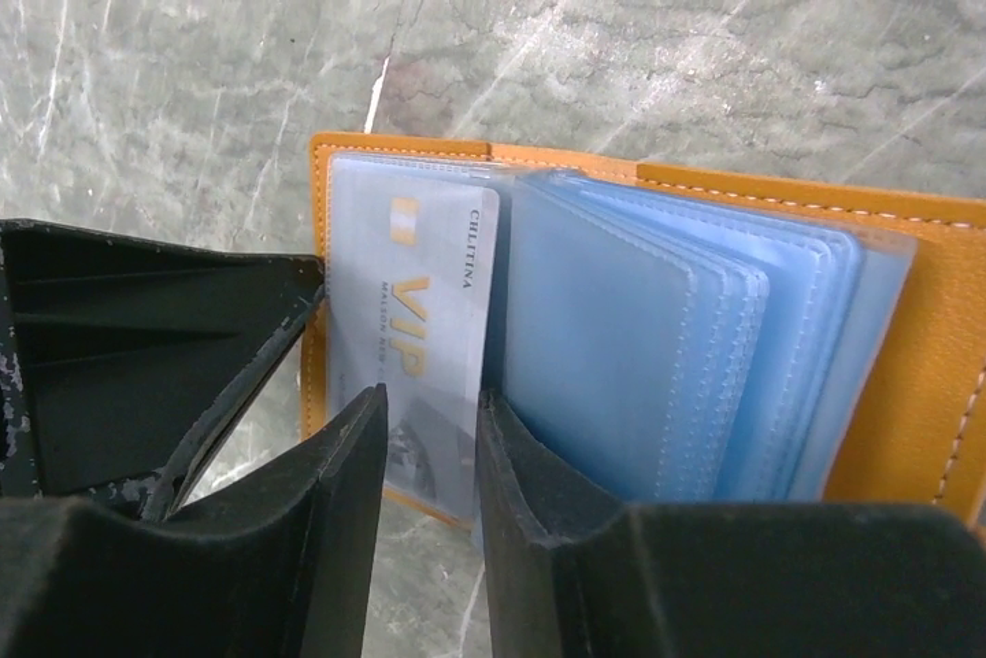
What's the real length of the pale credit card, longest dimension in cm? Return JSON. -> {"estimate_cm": 8.2}
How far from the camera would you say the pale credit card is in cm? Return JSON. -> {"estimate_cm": 13.6}
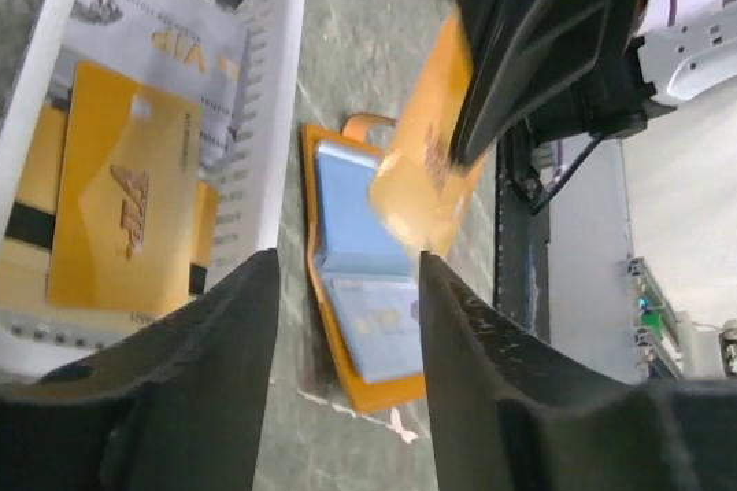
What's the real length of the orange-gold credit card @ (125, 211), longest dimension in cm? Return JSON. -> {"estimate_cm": 8.5}
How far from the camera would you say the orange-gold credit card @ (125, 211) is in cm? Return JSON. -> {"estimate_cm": 21.5}
